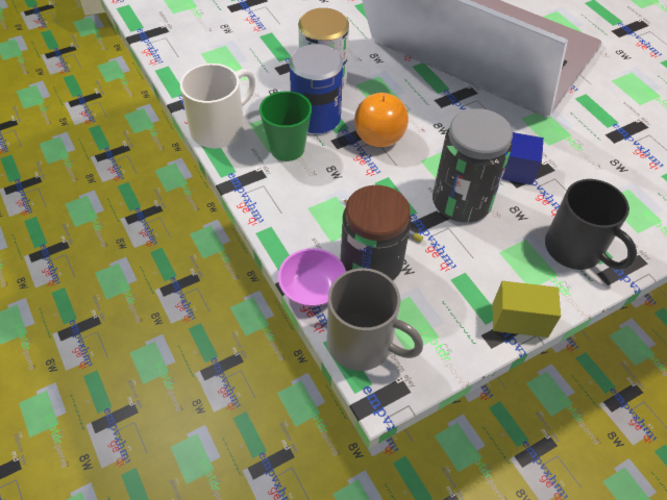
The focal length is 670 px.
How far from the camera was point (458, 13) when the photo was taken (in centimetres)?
90.5

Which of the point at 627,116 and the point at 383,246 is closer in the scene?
the point at 383,246

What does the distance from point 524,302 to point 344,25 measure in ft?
1.561

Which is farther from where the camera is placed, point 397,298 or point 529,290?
point 529,290

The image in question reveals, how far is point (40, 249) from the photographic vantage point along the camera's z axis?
164.0cm

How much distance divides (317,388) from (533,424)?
459mm

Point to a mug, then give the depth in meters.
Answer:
[217, 115], 0.923 meters

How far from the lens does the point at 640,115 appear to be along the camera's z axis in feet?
3.394

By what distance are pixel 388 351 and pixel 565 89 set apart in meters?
0.546

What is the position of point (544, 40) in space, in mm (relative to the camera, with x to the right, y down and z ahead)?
(266, -264, 849)

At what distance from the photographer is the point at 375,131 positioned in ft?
3.065

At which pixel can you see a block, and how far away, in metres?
(526, 308), 0.768 metres

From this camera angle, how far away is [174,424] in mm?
1393

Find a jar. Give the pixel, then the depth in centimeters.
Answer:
(375, 230), 75.6 centimeters

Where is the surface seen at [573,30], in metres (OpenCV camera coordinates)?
(0.403, -0.368, 1.133)

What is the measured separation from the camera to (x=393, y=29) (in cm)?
105.0

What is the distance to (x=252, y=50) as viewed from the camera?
1.103 meters

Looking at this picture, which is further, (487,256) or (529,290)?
(487,256)

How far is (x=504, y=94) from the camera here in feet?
3.391

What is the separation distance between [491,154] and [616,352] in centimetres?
91.1
